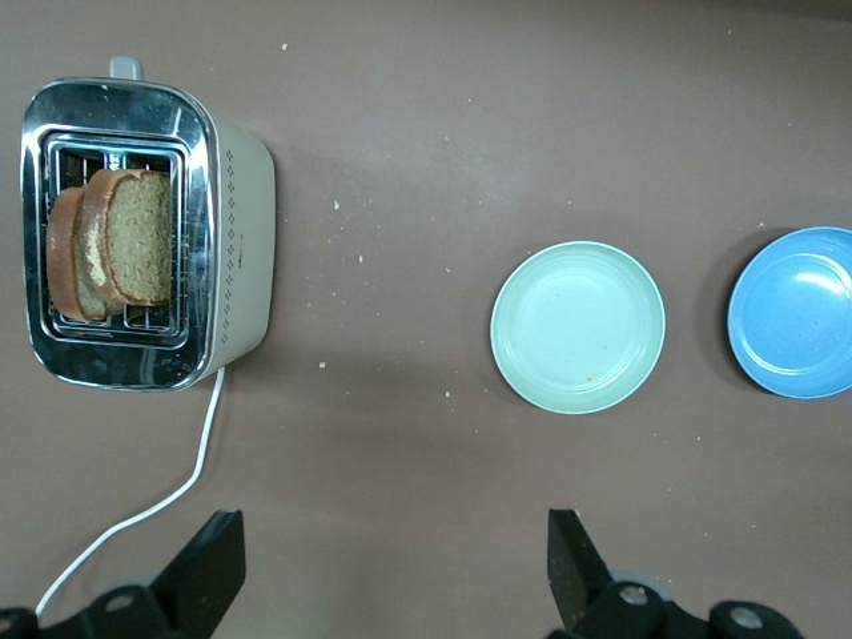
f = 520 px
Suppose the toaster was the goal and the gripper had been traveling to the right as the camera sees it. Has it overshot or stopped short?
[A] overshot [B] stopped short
A
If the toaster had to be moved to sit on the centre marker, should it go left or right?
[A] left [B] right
B
